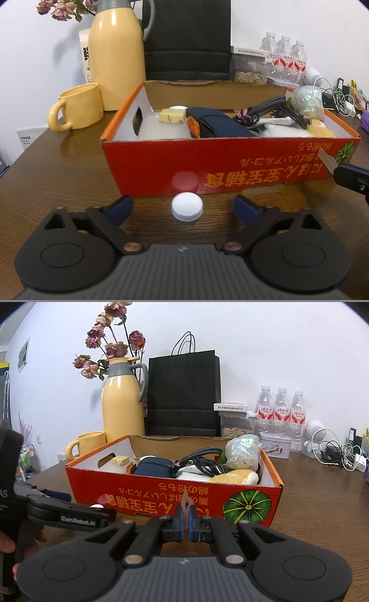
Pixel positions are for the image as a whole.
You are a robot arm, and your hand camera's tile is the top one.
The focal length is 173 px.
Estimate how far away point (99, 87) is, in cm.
32.5
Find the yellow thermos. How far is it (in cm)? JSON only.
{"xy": [115, 55], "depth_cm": 30.8}
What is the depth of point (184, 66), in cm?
45.0
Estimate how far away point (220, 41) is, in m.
0.398
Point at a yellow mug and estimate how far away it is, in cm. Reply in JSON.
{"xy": [77, 109], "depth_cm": 28.9}
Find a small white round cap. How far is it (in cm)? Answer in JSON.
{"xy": [187, 206], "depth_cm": 15.3}
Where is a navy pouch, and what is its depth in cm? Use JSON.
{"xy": [221, 125], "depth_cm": 21.1}
